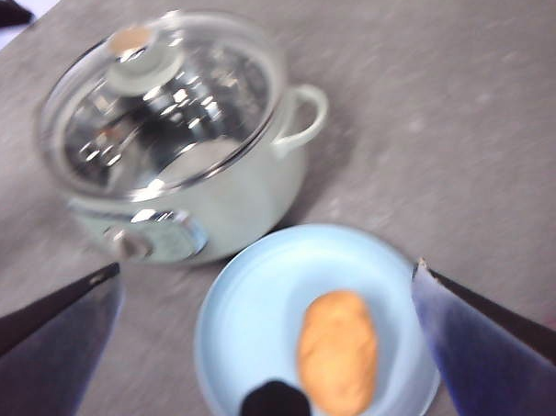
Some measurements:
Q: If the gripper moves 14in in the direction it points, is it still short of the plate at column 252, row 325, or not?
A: No
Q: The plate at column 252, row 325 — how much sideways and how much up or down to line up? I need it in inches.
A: 0.6in to the left / 6.9in down
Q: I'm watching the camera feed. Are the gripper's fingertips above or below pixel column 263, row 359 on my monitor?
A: Above
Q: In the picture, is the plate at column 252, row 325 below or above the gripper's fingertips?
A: Below
